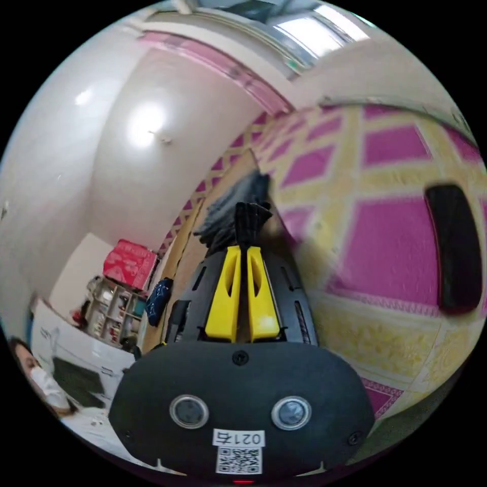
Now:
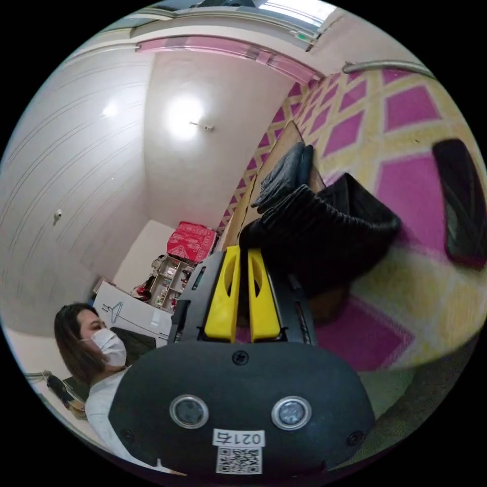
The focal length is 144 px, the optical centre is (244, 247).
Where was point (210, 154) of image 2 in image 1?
[160, 169]
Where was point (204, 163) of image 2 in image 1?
[153, 178]
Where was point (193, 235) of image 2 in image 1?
[131, 256]
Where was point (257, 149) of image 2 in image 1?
[209, 171]
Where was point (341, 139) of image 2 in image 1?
[305, 171]
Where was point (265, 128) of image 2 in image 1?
[222, 151]
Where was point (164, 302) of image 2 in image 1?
[101, 331]
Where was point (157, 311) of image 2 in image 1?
[95, 341]
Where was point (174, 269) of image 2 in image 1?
[111, 294]
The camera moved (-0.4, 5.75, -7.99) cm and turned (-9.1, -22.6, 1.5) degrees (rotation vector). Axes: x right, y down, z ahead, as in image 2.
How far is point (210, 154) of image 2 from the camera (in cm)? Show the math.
Same point in image 1: (160, 169)
Lens distortion: too large to triangulate
Depth ≈ 205.4 cm
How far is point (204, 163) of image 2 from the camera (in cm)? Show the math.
Same point in image 1: (153, 178)
Lens distortion: too large to triangulate
Depth ≈ 222.1 cm
